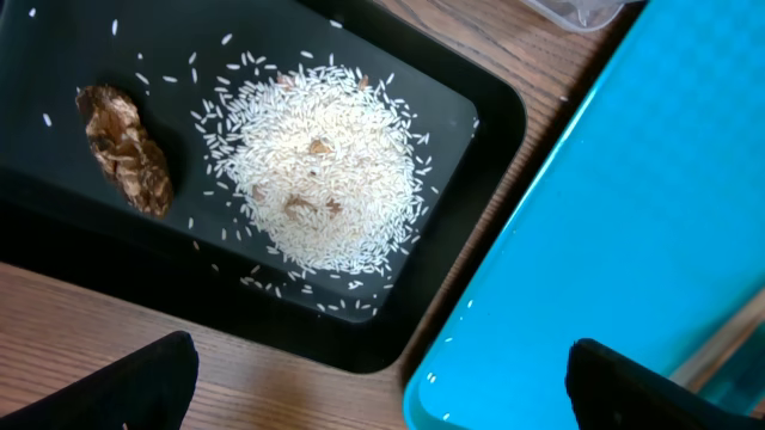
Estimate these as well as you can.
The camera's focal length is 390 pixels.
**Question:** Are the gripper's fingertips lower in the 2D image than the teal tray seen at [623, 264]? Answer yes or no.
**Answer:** yes

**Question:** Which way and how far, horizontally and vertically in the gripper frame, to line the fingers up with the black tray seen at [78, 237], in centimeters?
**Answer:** left: 17.2 centimeters and down: 3.4 centimeters

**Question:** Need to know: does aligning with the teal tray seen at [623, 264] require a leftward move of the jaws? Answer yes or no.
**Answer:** no

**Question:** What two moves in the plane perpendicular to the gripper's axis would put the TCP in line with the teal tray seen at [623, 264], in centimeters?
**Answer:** right: 17.8 centimeters and down: 8.6 centimeters

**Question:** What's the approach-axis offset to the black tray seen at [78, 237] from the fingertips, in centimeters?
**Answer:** approx. 11.8 centimeters

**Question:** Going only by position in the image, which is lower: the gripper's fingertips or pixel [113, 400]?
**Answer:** pixel [113, 400]

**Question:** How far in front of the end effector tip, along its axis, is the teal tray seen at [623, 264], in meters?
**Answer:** approx. 0.171 meters

